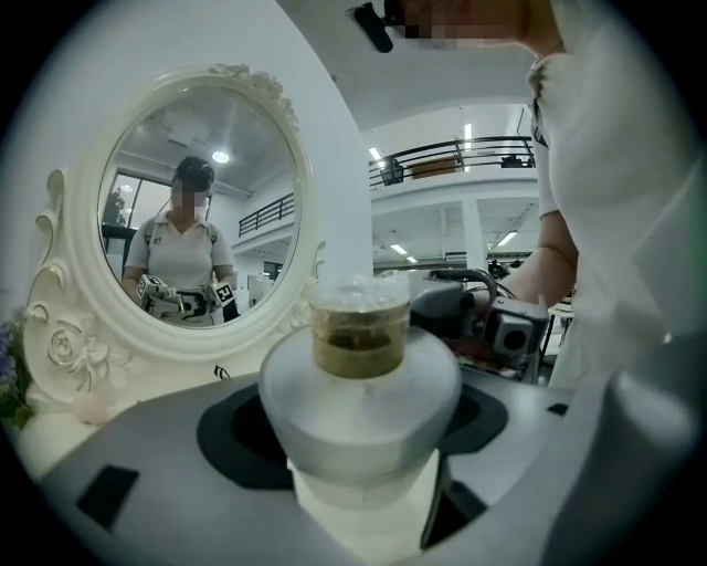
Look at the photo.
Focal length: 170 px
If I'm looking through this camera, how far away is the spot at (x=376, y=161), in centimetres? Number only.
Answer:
319
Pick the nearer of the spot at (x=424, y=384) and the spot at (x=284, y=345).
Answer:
spot at (x=424, y=384)
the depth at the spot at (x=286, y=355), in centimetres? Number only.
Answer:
8
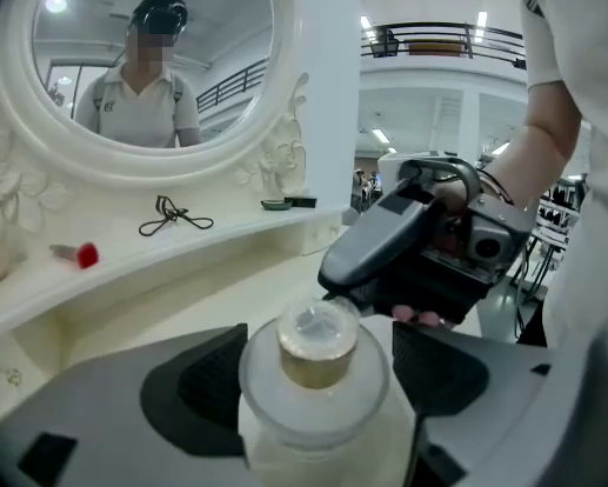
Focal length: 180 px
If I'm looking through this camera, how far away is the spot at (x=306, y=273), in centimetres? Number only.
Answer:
28
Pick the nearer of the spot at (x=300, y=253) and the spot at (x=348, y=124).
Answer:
spot at (x=300, y=253)
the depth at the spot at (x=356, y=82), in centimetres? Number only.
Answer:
64
